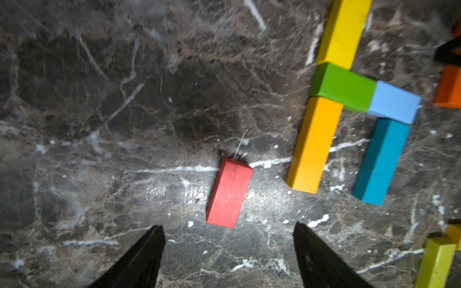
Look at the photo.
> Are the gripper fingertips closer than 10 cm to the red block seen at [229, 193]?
Yes.
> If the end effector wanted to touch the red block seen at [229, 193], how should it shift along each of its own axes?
Right by 0.3 cm, down by 2.6 cm, forward by 5.5 cm.
